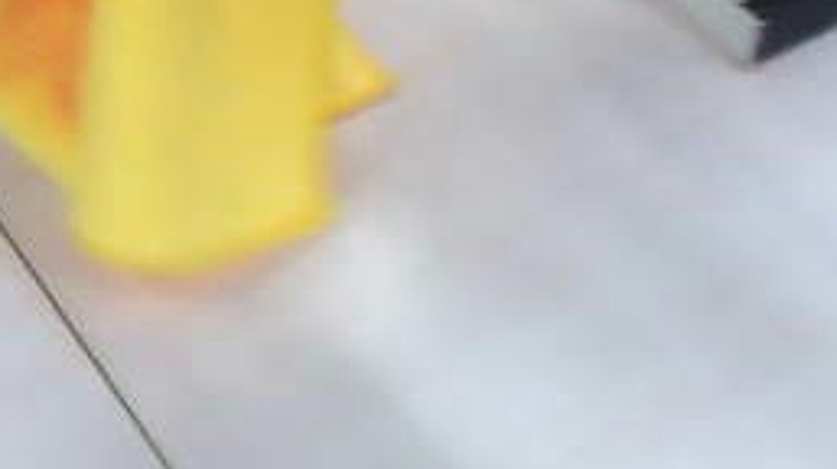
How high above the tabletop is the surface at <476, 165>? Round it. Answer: approx. 0 in
